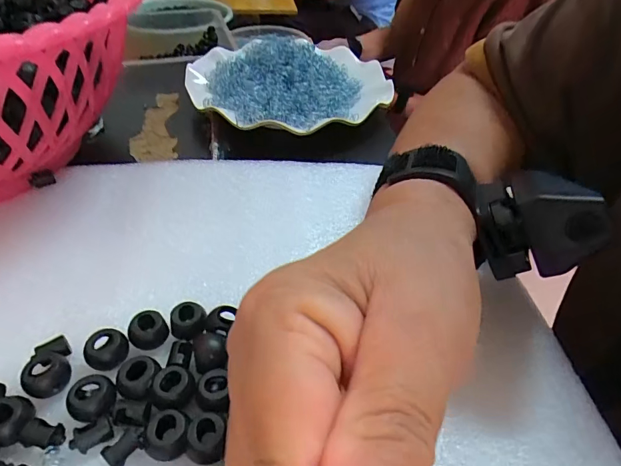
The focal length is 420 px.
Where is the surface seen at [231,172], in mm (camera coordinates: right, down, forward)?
(-55, -42, 297)

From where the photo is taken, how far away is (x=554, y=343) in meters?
0.21

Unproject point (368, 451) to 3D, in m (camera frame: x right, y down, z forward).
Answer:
(0.012, 0.044, 0.085)

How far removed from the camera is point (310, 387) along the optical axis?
0.316 ft

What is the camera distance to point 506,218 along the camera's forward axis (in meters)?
0.18

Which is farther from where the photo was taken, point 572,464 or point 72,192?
point 72,192

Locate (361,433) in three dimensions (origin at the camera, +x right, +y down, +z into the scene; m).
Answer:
(0.011, 0.042, 0.088)

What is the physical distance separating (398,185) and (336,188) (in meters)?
0.11

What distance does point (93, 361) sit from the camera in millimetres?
181

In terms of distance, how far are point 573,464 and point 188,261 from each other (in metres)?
0.23

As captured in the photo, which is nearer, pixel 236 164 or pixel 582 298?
pixel 582 298

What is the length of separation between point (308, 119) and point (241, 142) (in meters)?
0.06

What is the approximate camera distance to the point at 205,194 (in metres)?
0.28

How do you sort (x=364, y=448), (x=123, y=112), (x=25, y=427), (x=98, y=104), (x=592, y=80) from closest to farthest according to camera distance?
(x=364, y=448), (x=25, y=427), (x=592, y=80), (x=98, y=104), (x=123, y=112)

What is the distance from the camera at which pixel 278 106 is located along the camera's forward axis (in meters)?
0.34

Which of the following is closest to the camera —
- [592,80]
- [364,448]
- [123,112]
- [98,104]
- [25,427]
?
[364,448]

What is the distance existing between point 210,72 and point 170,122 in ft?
0.20

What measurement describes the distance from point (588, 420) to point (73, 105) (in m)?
0.30

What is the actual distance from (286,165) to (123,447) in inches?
8.14

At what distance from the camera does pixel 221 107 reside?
1.118 feet

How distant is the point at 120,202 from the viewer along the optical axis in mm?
287

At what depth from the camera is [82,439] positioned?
159 mm

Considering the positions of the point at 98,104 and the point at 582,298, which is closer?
the point at 582,298
